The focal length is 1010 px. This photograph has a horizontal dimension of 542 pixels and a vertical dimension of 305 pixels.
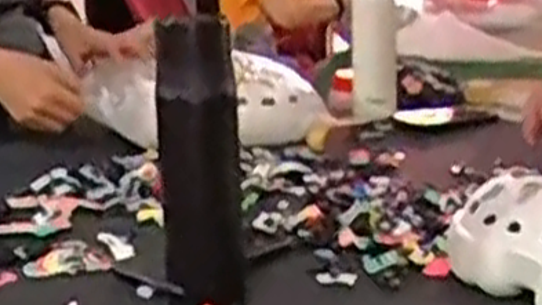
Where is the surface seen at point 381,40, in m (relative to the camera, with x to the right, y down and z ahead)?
(0.171, -0.173, 1.558)

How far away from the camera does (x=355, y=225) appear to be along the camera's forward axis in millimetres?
1011

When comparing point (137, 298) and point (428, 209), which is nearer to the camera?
point (137, 298)

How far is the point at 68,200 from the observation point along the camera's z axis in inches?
45.92

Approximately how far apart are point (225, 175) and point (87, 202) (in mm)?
359

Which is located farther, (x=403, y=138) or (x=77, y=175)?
(x=403, y=138)

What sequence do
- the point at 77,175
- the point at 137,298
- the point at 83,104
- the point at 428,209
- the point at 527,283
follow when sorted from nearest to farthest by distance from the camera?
the point at 527,283 < the point at 137,298 < the point at 428,209 < the point at 77,175 < the point at 83,104

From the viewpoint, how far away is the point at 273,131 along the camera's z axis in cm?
144.7

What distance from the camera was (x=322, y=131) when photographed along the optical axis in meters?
1.425

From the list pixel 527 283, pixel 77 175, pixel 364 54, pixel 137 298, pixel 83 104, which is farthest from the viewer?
pixel 364 54

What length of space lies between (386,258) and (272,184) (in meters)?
0.292

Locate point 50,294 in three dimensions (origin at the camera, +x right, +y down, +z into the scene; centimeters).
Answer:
(-18.9, 12.2, 87.3)

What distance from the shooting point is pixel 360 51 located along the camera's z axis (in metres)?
1.583

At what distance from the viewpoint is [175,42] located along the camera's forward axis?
784mm

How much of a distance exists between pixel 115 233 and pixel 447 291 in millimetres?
367

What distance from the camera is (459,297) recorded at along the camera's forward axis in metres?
0.844

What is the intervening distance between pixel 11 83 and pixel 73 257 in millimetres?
463

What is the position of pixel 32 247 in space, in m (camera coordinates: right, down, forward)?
(-0.231, 0.092, 0.988)

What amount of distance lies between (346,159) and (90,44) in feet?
1.703

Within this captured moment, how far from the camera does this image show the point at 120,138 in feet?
4.617

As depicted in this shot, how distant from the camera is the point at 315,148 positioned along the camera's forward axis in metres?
1.394

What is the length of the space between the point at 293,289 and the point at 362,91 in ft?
2.558

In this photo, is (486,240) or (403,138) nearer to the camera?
(486,240)
